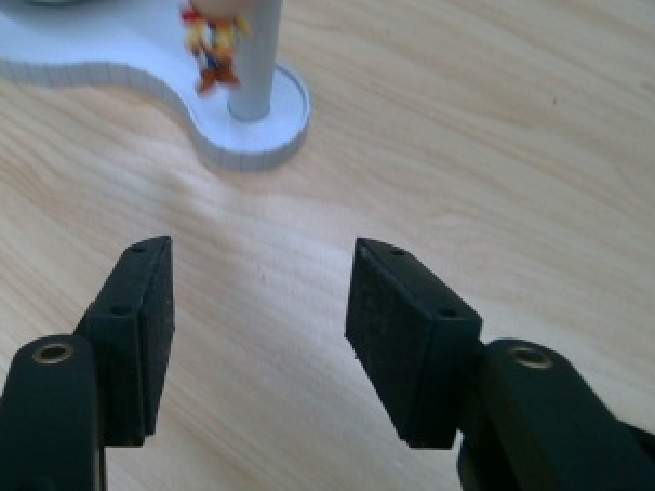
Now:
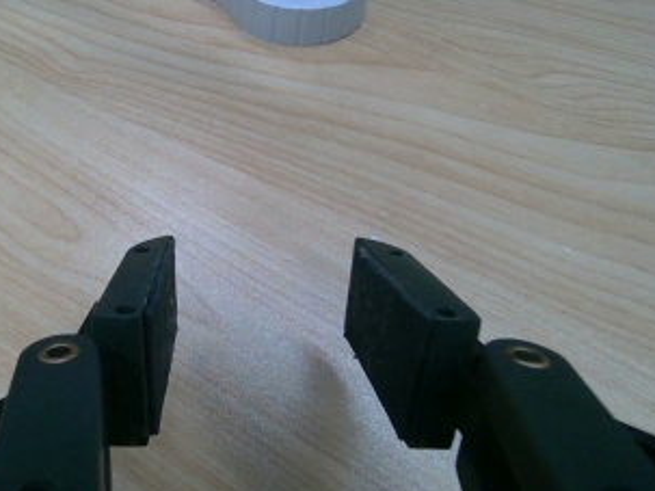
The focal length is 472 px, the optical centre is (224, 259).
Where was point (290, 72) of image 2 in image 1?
[232, 202]
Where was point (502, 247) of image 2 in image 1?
[361, 386]
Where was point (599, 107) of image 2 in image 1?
[474, 253]
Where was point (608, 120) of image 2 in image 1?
[477, 267]
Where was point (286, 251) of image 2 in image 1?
[204, 383]
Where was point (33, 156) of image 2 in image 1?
[23, 283]
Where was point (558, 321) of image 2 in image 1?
[384, 450]
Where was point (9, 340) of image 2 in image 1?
hidden
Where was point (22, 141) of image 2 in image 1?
[14, 267]
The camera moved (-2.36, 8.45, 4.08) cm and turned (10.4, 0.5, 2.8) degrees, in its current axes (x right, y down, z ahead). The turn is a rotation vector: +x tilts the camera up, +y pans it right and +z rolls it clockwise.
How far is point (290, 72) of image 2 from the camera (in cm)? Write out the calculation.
In image 1: (232, 202)
Lens distortion: small
With the camera's turn undone = (232, 202) rotated by (-10.4, -0.5, -2.8) degrees = (227, 288)
Parallax in y = 288 - 72 = 216 px
Pixels from centre = 288 - 259 = 29 px
Depth = (focal length · move down - pixels from centre · move ahead) / parallax = (472 · 8.45 - 29 · 4.08) / 216 = (3988.4 - 118.32) / 216 = 3870.08 / 216 = 17.9 cm
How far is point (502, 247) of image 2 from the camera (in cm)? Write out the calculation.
In image 1: (361, 386)
Lens distortion: small
With the camera's turn undone = (361, 386) rotated by (-10.4, -0.5, -2.8) degrees = (374, 476)
Parallax in y = 476 - 247 = 229 px
Pixels from centre = 476 - 259 = 217 px
Depth = (focal length · move down - pixels from centre · move ahead) / parallax = (472 · 8.45 - 217 · 4.08) / 229 = (3988.4 - 885.36) / 229 = 3103.04 / 229 = 13.6 cm
